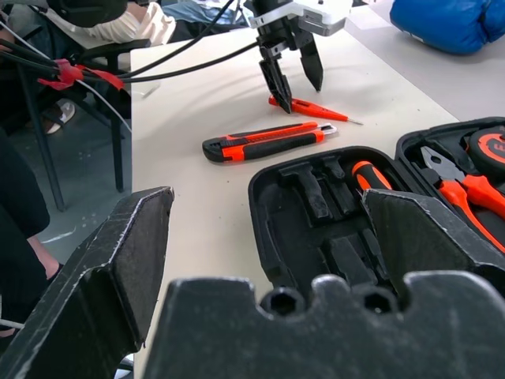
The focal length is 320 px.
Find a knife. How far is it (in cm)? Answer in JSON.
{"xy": [268, 142], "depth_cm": 35.0}
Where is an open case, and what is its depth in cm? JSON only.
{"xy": [331, 230], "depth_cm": 27.0}
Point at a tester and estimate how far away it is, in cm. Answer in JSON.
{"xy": [312, 108], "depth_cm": 39.5}
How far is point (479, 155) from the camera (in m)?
0.285
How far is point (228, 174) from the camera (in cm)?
34.1
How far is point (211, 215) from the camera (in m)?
0.305
